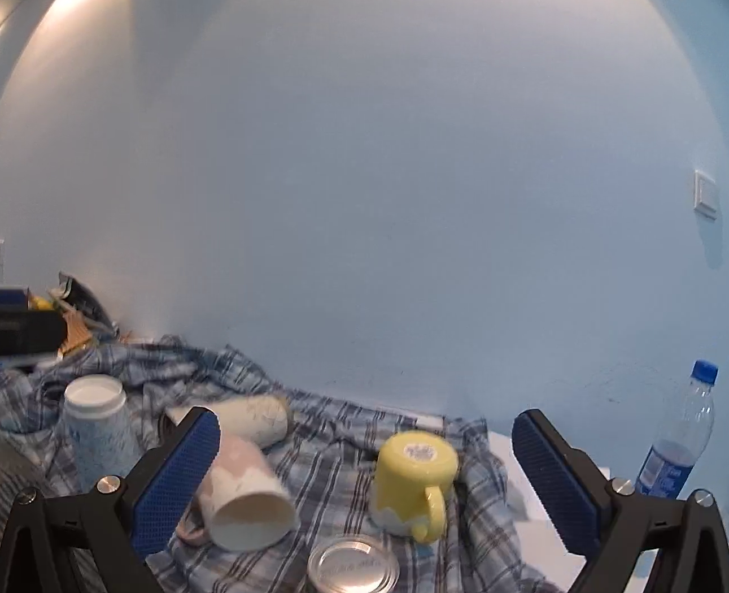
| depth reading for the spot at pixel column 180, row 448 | 3.2 in |
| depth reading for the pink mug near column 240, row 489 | 9.3 in |
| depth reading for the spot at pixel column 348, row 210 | 22.4 in |
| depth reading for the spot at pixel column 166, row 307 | 25.4 in |
